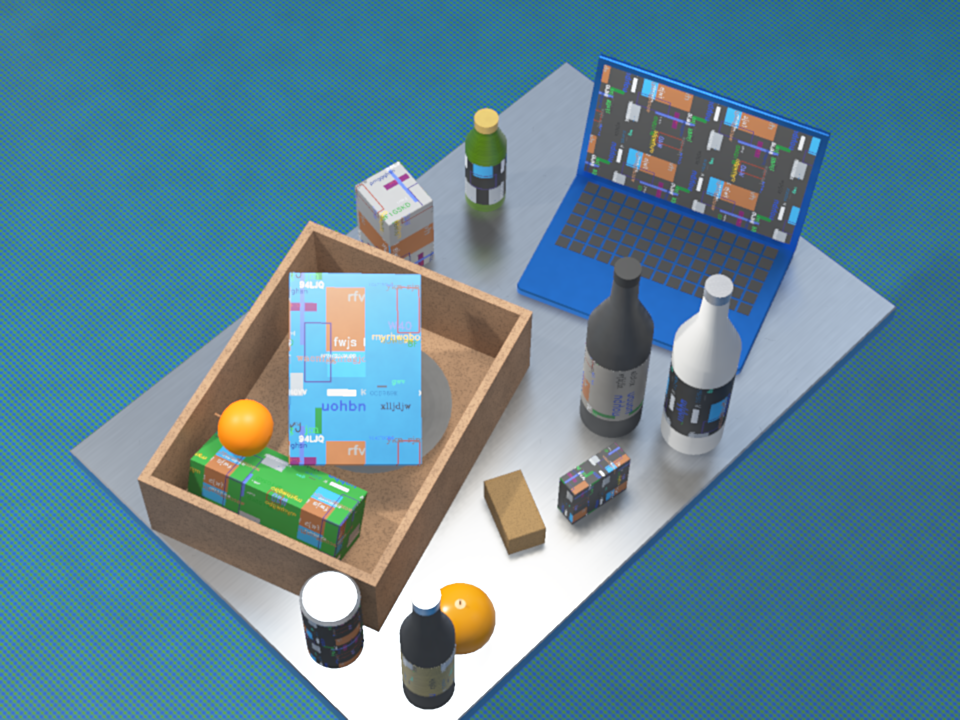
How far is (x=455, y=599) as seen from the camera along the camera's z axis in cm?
218.0

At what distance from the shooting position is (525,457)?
2363 millimetres

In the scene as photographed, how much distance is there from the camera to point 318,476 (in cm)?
226.3

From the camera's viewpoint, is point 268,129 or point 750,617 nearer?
point 750,617

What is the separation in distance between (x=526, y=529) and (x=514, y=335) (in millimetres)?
229

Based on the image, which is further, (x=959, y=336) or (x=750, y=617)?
(x=959, y=336)

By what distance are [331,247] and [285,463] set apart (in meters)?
0.292

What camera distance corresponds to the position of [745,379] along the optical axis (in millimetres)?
2425

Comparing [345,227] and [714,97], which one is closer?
[714,97]

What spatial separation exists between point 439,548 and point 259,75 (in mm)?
1697

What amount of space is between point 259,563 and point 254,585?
0.043 meters

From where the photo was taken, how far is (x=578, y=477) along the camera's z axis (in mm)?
2265

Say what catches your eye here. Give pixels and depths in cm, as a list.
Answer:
- bottle (485,163): 247.4 cm
- book (354,369): 227.4 cm

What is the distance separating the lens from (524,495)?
229.1 centimetres

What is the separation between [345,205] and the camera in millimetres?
3601

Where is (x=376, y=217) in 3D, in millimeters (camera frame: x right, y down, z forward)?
(-127, -175, 2417)

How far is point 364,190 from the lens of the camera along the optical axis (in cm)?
242.1

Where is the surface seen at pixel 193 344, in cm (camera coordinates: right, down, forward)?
(-49.9, -2.7, 343.7)
